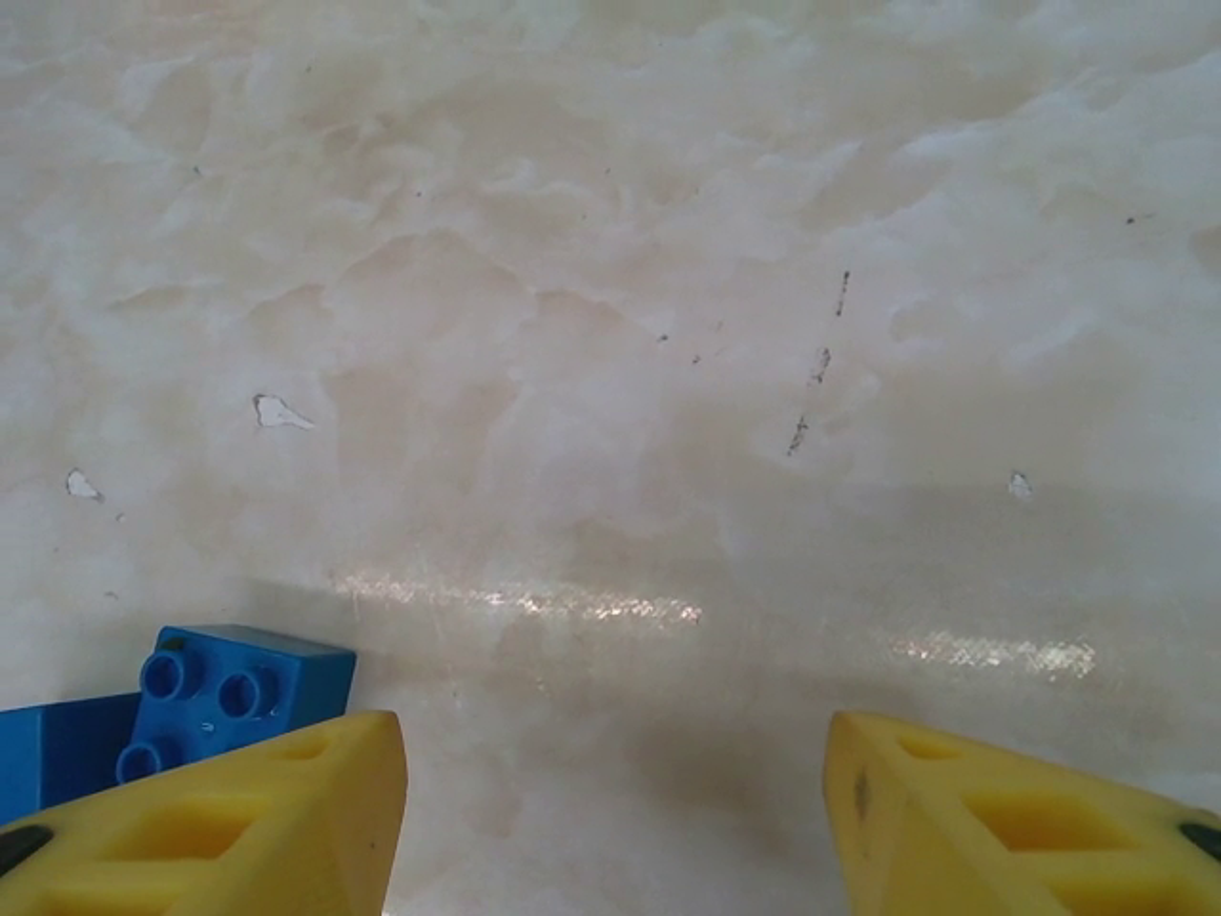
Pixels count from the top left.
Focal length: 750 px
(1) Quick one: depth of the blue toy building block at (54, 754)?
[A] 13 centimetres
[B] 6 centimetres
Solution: A
